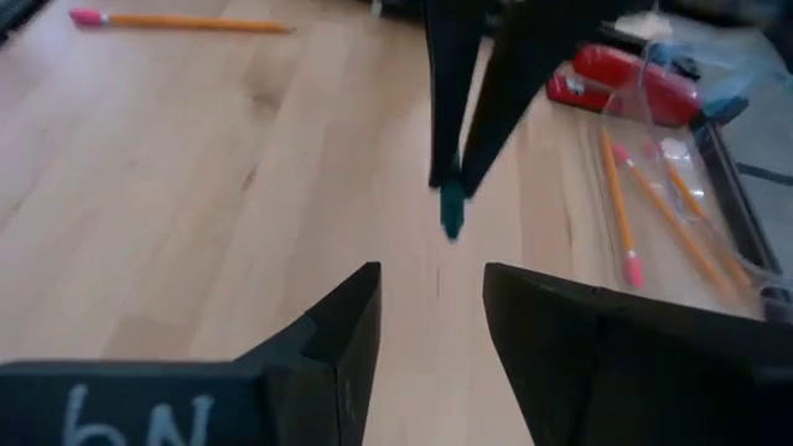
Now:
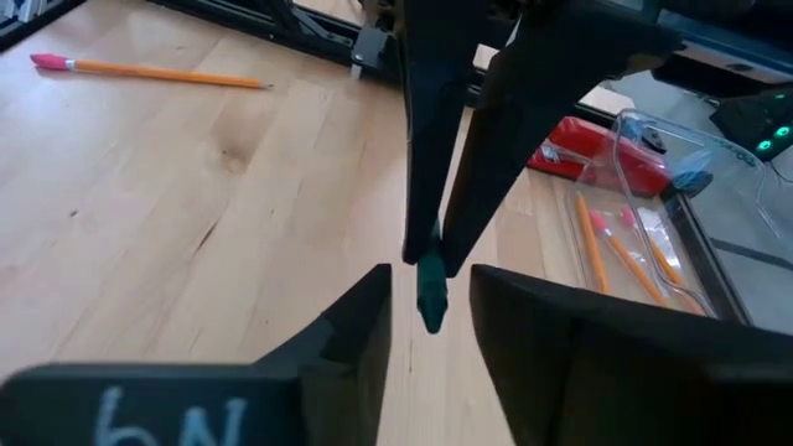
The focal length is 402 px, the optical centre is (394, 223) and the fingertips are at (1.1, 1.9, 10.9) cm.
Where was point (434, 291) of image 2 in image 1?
[454, 210]
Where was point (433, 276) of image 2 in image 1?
[453, 198]
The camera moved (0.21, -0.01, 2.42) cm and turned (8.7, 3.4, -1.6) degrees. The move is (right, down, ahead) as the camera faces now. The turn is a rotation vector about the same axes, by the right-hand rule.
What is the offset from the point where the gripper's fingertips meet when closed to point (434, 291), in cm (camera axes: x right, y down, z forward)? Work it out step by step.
Match in image 1: (454, 210)
Lens distortion: small, but the point shifts too little to triangulate reliably
Depth by eye ~ 10.8 cm
Right of the camera = (x - centre x) * depth / focal length = (434 - 394) * 10.8 / 402 = 1.1 cm
Down from the camera = (y - centre y) * depth / focal length = (291 - 223) * 10.8 / 402 = 1.8 cm
From the fingertips = (right, down, depth) - fingertips = (1.1, 1.8, 10.8) - (1.1, 1.9, 10.9) = (0.0, -0.1, -0.1) cm
Between the fingers? yes
